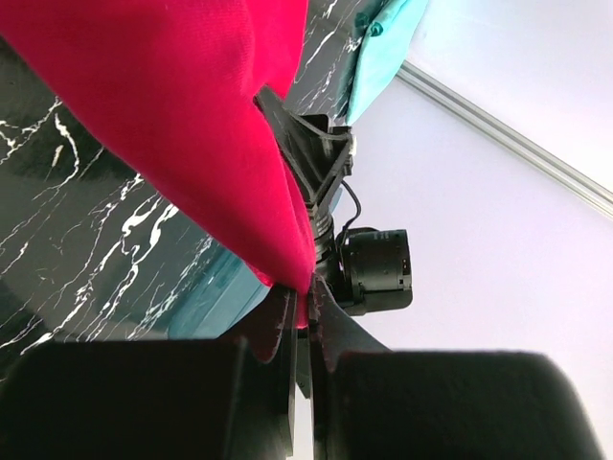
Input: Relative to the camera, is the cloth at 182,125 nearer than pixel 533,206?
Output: Yes
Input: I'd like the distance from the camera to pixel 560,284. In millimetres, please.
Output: Approx. 741 millimeters
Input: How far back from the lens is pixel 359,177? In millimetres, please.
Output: Approx. 776 millimeters
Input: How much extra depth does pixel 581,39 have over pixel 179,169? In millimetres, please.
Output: Approx. 390 millimeters
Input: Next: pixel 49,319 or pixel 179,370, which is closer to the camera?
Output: Pixel 179,370
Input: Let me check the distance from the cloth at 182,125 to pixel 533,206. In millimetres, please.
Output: Approx. 815 millimeters
